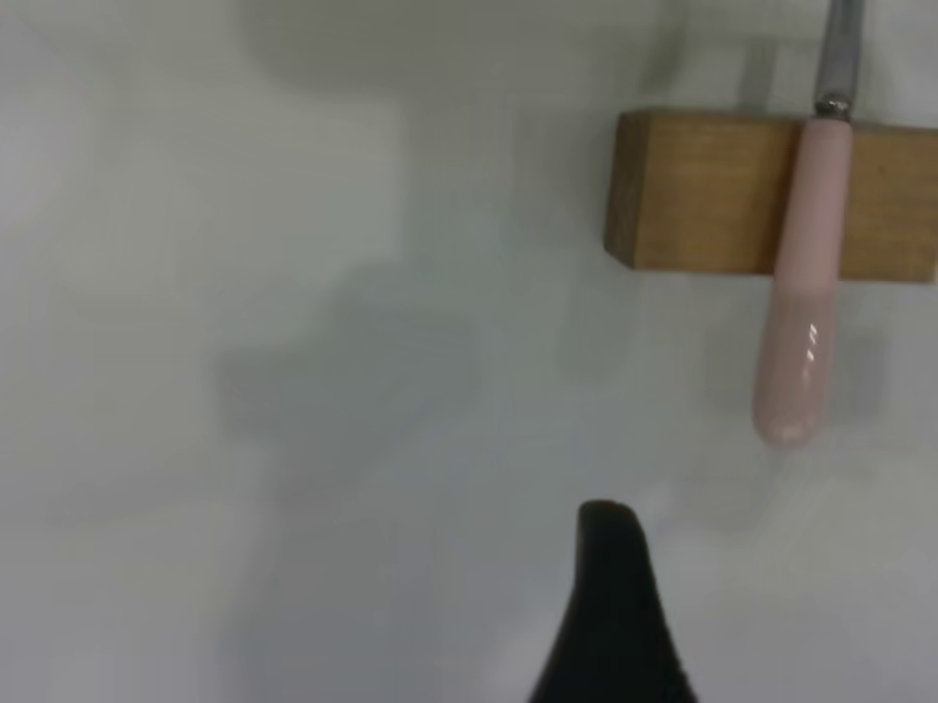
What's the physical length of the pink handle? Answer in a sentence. It measures roughly 59mm.
